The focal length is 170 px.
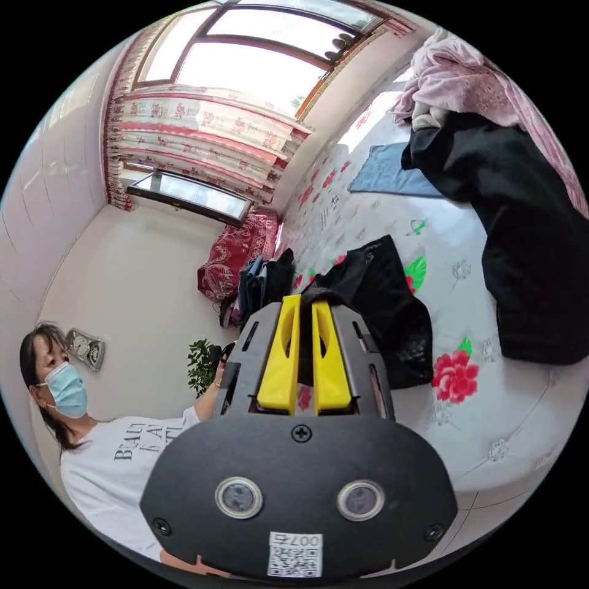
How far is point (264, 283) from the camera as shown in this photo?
35.48 inches

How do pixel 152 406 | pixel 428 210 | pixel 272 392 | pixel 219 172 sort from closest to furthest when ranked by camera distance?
pixel 272 392, pixel 428 210, pixel 152 406, pixel 219 172

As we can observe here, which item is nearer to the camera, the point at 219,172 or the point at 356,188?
the point at 356,188

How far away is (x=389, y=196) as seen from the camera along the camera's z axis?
17.19 inches

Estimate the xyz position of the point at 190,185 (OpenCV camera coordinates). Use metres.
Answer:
(-1.265, -1.429, 1.650)

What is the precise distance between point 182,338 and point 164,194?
5.160ft

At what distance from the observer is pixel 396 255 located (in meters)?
0.347

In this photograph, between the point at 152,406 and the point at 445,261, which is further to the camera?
the point at 152,406

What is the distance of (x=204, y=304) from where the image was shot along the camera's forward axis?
1.782 m

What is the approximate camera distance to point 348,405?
0.191 feet

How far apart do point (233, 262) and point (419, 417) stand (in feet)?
5.504

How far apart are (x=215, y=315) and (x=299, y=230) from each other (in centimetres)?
125.5

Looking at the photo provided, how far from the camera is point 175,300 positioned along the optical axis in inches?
65.87

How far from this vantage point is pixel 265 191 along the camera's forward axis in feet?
5.515

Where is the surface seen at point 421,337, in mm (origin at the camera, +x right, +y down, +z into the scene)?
(223, 63, 246)

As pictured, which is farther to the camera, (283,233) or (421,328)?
(283,233)

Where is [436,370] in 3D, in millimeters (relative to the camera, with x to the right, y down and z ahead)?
(235, 113, 210)

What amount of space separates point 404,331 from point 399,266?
144 millimetres

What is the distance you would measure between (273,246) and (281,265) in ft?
3.238

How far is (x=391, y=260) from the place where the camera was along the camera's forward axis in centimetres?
35.8

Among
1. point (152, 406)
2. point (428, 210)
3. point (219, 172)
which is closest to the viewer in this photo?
point (428, 210)

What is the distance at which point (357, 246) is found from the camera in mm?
525

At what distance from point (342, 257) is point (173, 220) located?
2.562 metres
